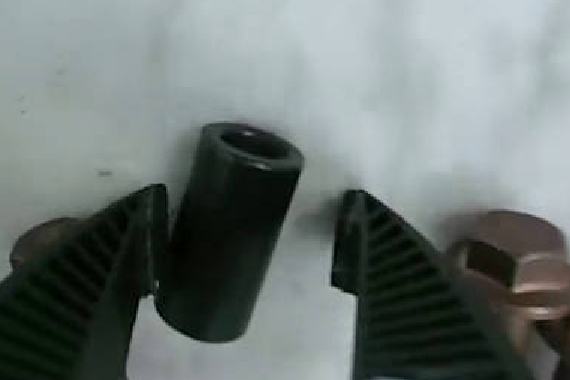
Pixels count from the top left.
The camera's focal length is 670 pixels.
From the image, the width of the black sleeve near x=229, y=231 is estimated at 1.9 centimetres.
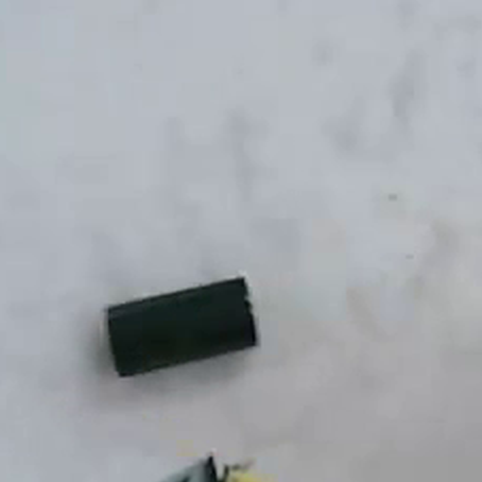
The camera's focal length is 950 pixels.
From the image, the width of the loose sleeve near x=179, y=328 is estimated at 2.0 centimetres.
